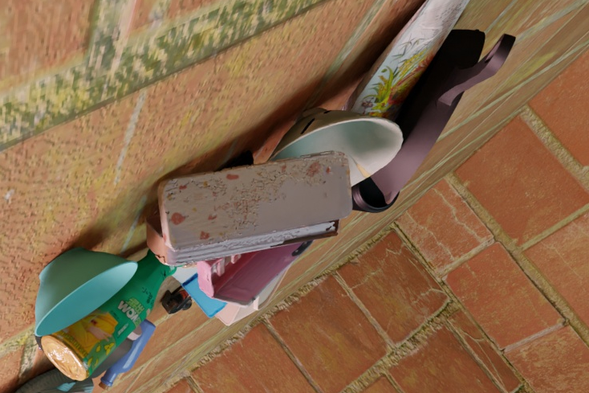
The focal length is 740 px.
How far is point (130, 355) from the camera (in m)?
1.178
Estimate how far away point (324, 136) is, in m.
0.804
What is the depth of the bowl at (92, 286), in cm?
73.4
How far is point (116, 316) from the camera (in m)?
0.815
